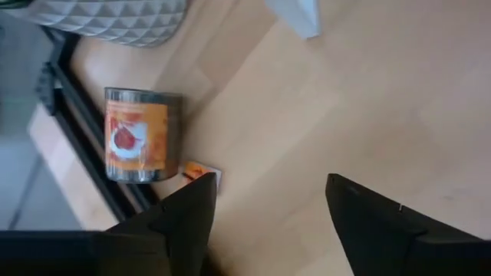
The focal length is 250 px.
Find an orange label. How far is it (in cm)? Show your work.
Location: (135, 119)
Edge pixels: (134, 170), (136, 104)
Span in pixels = √((136 - 134)² + (170 - 104)²) = 66 px
True span ≈ 6.6 cm
Depth = focal length × true span / span in pixels = 250 × 6.6 / 66 = 25.0 cm
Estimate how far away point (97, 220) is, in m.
0.403
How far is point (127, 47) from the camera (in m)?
0.326
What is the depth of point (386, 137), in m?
0.199
